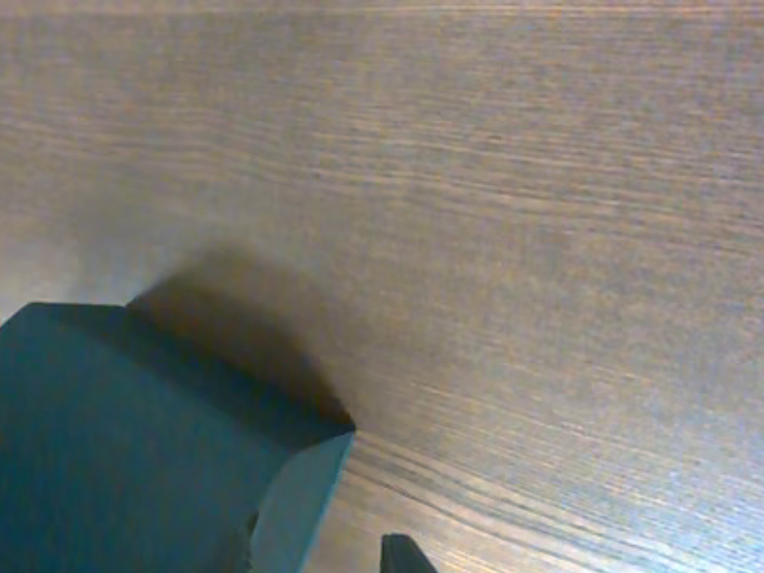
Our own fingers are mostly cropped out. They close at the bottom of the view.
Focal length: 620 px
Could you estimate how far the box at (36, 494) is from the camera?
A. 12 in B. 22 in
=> A. 12 in
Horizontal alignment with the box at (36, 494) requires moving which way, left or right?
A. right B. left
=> B. left
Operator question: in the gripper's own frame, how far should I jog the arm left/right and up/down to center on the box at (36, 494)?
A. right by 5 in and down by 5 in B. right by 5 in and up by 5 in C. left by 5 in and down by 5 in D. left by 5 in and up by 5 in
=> C. left by 5 in and down by 5 in
